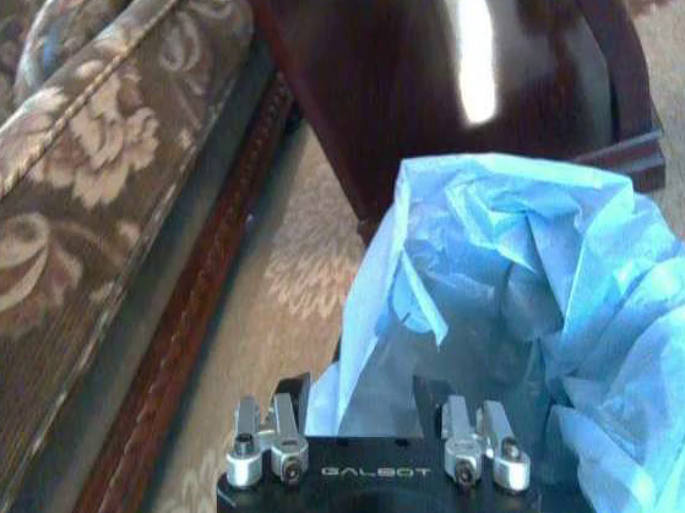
[request] Which has the larger distance to the camera, the garbage bag at pixel <534, 305> or the spot at <162, 337>?
[reply] the spot at <162, 337>
[request] What's the distance from my viewpoint to the spot at <577, 141> in mm?
[reply] approx. 558 mm
[request] Quick one: depth of the spot at <289, 240> in mm?
[reply] approx. 973 mm
[request] Given 1400 mm, is the spot at <653, 43> nearer the camera than that? (yes/no)
[reply] yes
[request] Of the two, the spot at <27, 388> and the spot at <503, 293>, which one is farther back?
[reply] the spot at <27, 388>
